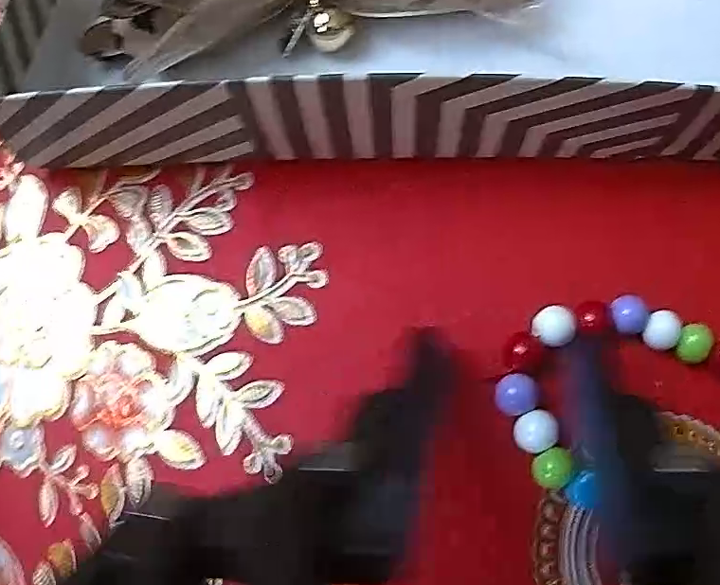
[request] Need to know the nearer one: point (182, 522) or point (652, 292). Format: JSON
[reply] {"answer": "point (182, 522)"}
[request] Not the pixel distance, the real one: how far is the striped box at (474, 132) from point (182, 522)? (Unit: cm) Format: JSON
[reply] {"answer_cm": 10.3}
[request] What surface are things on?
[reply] A red surface with floral embroidery
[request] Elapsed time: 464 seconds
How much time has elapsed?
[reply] 464 seconds
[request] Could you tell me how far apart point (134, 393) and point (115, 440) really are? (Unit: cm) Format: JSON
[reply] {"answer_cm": 1.3}
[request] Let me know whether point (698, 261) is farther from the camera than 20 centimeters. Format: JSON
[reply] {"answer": false}
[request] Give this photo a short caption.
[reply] Gripper reaching for colorful beads
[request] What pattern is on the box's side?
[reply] It has dark and light angled stripes.
